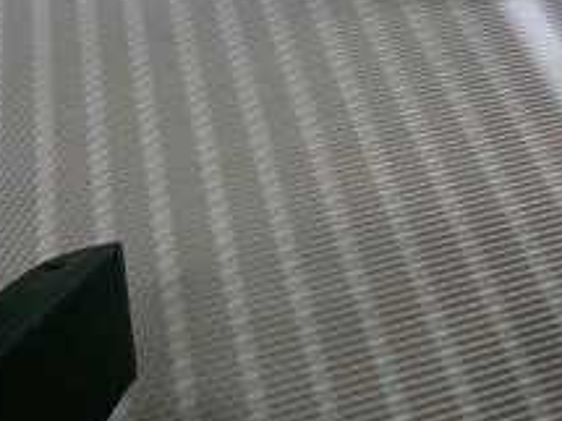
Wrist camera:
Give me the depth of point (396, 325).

0.114 m

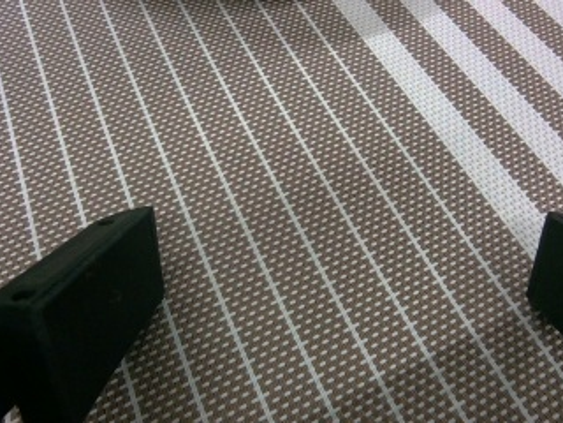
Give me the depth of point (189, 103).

0.125 m

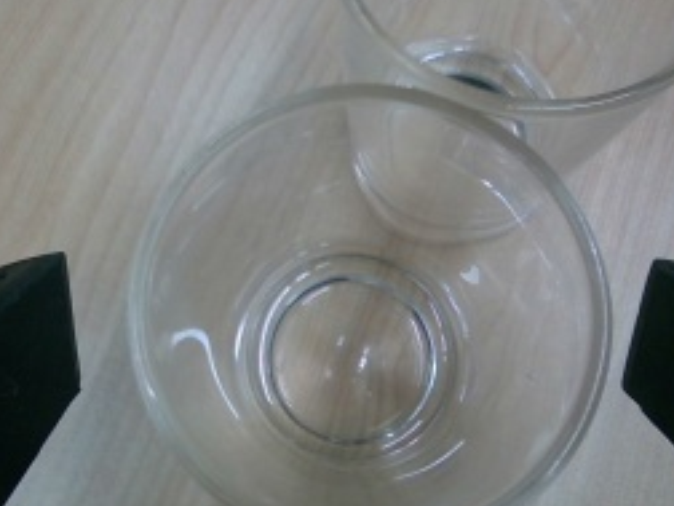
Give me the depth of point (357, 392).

0.167 m

